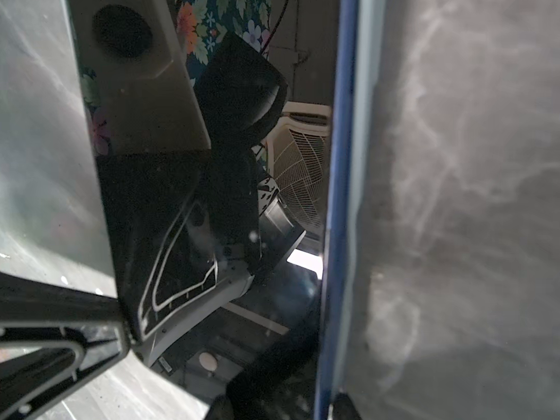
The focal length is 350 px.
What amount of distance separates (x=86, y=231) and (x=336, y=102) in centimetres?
11.6

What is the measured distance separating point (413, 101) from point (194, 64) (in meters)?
0.05

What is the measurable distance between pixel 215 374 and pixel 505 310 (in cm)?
7.6

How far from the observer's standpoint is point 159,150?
0.09 metres

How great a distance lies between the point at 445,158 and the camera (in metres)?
0.06

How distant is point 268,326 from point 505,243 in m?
0.06

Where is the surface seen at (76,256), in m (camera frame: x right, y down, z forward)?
(-0.088, 0.019, 0.148)

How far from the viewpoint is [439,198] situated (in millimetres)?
66

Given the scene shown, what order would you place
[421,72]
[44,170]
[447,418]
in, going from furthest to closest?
1. [44,170]
2. [447,418]
3. [421,72]

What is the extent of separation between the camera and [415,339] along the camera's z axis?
0.08 meters

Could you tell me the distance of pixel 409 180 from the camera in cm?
6.8

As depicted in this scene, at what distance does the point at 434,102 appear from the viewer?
0.06m

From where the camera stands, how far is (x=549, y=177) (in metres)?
0.06

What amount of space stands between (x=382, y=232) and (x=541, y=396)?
43 millimetres

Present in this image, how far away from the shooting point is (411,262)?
0.239 feet

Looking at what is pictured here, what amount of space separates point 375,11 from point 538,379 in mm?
73

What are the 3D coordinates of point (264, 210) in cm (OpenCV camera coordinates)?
(-0.3, 0.0, 8.0)

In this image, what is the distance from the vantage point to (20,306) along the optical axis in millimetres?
93

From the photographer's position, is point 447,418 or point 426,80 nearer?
point 426,80

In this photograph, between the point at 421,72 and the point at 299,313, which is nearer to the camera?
the point at 421,72

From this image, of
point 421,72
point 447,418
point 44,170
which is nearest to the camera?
point 421,72

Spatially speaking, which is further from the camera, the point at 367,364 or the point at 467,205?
the point at 367,364

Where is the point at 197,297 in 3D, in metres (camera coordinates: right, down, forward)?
(-0.023, 0.023, 0.095)
